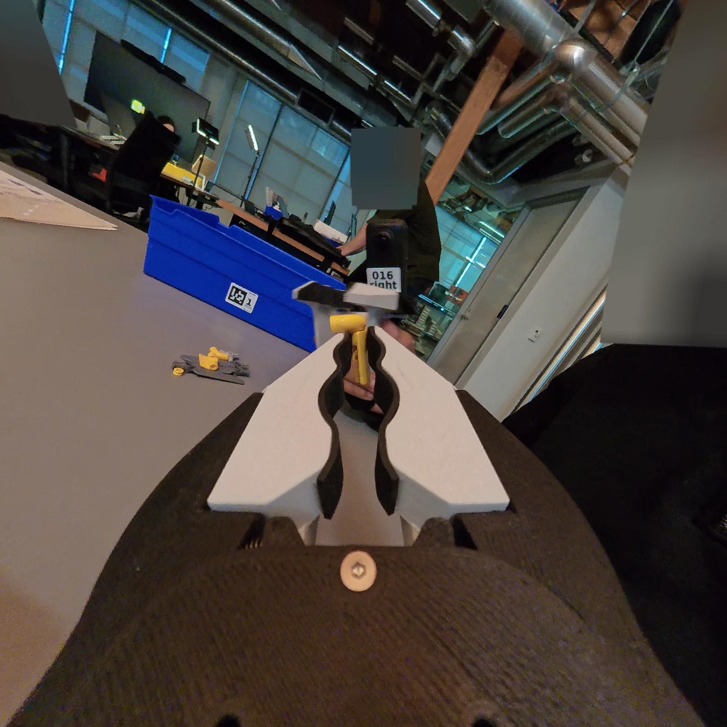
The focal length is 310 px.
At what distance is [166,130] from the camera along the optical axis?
6.173 ft

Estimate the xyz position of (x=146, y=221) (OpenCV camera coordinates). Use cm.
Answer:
(-166.2, -108.7, 233.8)

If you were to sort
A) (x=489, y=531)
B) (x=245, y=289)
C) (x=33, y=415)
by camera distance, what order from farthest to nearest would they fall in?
1. (x=245, y=289)
2. (x=33, y=415)
3. (x=489, y=531)

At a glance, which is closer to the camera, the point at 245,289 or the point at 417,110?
the point at 245,289

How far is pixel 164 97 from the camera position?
4.622 m

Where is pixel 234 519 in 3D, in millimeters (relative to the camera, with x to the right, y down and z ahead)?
(-26, 31, 61)

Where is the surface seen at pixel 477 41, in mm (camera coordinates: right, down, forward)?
(902, -2543, 2409)

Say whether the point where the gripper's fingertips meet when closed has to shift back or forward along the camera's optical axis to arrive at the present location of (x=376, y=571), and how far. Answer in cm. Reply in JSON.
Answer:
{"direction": "back", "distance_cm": 10.1}

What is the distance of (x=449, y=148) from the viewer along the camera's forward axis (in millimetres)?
2592

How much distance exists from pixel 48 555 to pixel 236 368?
8.00 inches

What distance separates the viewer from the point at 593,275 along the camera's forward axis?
9.248ft

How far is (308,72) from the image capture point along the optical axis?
432.8 centimetres

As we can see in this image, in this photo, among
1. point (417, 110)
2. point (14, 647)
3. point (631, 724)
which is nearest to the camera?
point (631, 724)

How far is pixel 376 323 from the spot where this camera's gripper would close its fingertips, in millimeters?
95

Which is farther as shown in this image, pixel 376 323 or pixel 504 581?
pixel 376 323

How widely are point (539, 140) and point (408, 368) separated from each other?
3.902m

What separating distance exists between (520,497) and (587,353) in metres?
3.295

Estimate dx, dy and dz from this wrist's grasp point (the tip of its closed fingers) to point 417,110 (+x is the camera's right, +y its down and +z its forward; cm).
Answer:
(69.5, -326.4, 380.4)

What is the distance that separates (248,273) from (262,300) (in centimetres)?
4.0

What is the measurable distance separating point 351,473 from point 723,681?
0.756 feet

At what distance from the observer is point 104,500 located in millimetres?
149

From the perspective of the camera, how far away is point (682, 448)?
0.735 ft

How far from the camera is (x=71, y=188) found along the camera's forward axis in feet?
5.868

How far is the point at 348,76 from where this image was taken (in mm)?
4345

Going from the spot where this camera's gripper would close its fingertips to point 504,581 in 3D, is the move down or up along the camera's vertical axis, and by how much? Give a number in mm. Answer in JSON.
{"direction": "down", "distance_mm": 50}

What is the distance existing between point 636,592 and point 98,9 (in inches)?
329.53

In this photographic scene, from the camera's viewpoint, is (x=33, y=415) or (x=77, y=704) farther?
(x=33, y=415)
